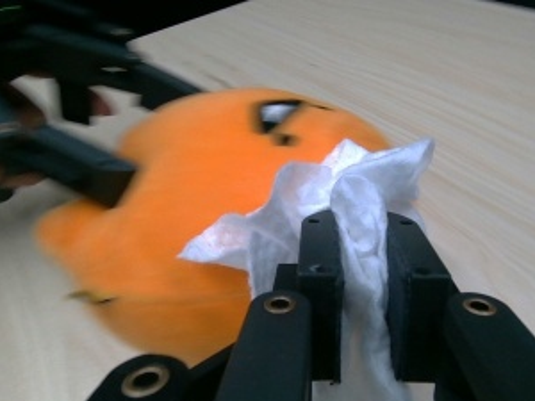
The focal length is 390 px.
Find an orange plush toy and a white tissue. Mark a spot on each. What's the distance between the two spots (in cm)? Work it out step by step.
Orange plush toy: pixel (211, 147), depth ≈ 12.0 cm
White tissue: pixel (361, 184), depth ≈ 9.6 cm
Gap in the image plane ≈ 4.6 cm
Depth gap = 12.0 - 9.6 = 2.4 cm
Total distance = sqrt(gap in the image plane^2 + depth gap^2) = sqrt(4.6^2 + 2.4^2) = 5.2 cm
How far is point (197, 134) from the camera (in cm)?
12.9
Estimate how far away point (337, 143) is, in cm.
11.2
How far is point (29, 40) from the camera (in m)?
0.176
